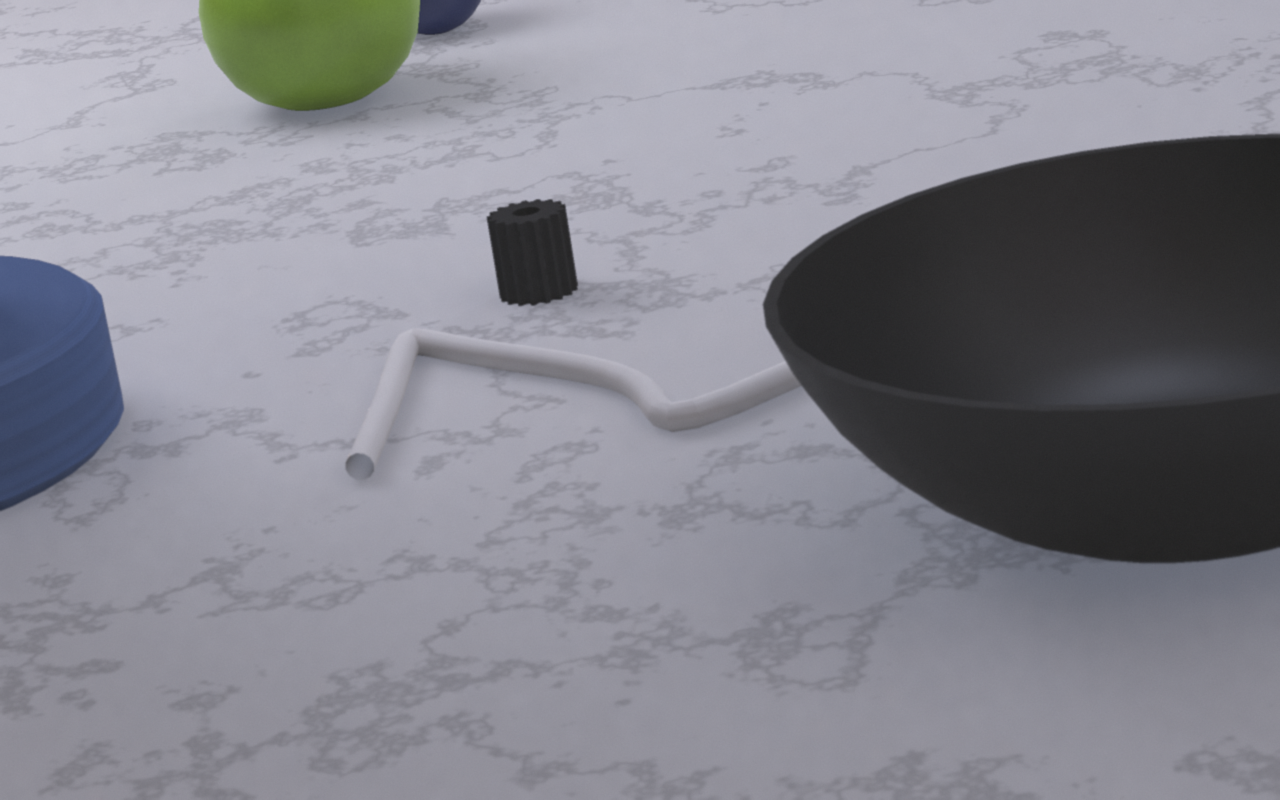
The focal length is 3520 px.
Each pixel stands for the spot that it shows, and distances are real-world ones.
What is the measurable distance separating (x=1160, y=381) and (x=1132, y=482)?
0.128 m

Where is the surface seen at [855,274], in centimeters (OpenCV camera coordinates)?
(4.8, -2.8, 78.1)

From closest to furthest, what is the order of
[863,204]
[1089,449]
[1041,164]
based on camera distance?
[1089,449] < [1041,164] < [863,204]

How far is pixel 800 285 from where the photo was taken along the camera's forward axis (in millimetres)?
761

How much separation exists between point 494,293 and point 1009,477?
0.962ft

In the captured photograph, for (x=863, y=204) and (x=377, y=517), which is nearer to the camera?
(x=377, y=517)

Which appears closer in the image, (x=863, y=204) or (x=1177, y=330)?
(x=1177, y=330)

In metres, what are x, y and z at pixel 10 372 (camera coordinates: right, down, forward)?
(-0.150, -0.007, 0.837)

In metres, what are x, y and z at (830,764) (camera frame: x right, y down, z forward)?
(0.035, 0.068, 0.652)

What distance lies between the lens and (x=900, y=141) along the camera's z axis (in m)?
1.027

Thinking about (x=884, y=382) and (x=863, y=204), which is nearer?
(x=884, y=382)

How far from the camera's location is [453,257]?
3.225 ft

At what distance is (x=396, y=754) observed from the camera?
0.683 meters

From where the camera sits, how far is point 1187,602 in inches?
27.42

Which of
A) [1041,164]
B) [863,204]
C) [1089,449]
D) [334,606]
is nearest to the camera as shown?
[1089,449]

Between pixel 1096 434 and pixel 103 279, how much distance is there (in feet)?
1.401

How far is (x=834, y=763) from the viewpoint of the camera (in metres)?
0.652

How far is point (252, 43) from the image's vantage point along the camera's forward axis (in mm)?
1125

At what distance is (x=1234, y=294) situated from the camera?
799 millimetres

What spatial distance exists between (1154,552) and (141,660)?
8.44 inches

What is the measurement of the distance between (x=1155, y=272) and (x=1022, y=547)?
0.331 ft

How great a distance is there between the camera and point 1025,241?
2.644 feet

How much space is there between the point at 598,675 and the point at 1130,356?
0.541ft
